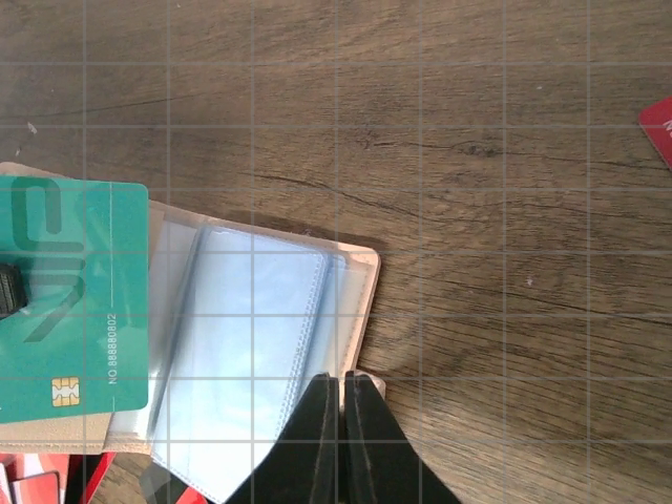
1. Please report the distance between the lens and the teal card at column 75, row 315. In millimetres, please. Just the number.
140
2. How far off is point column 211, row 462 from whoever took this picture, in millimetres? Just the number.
147
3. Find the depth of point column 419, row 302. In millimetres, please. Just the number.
134
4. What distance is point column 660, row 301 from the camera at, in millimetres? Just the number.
105
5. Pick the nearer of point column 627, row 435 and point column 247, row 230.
point column 627, row 435
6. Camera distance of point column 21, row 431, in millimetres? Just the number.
146
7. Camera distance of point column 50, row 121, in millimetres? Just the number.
262
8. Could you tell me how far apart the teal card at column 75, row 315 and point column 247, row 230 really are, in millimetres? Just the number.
67
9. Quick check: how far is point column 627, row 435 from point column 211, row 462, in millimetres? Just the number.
130
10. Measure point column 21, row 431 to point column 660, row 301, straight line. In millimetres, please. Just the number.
208
